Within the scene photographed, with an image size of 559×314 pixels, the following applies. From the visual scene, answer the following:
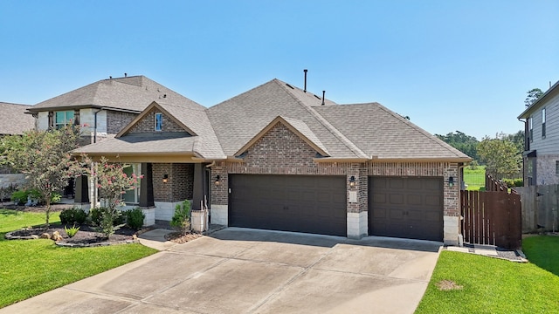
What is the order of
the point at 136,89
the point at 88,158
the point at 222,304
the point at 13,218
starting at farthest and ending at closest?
the point at 136,89 → the point at 13,218 → the point at 88,158 → the point at 222,304

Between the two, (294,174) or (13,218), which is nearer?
(294,174)

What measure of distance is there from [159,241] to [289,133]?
6.06 meters

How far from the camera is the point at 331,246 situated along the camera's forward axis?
37.8 ft

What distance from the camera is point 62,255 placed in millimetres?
10648

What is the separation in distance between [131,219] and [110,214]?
4.23 ft

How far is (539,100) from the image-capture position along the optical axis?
63.8 feet

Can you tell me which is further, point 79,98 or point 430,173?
point 79,98

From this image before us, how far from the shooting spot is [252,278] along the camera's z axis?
8.61m

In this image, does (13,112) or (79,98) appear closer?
(79,98)

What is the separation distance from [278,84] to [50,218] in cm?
1320

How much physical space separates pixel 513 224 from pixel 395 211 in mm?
3453

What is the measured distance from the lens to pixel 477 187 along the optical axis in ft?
98.0

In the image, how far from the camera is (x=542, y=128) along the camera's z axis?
2005 cm

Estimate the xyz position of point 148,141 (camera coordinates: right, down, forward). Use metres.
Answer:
(-5.66, -0.66, 15.32)

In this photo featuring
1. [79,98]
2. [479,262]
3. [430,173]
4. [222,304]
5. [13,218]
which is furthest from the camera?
[79,98]

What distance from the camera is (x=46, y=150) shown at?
13320mm

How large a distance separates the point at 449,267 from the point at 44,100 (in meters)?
27.7

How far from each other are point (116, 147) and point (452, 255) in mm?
13301

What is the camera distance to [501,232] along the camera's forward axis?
35.8 ft

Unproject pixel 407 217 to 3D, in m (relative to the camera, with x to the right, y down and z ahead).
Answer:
(4.41, 2.09, 12.20)

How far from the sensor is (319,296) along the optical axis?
742 centimetres

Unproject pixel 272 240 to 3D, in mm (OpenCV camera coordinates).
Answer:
(-260, 2924, 12398)
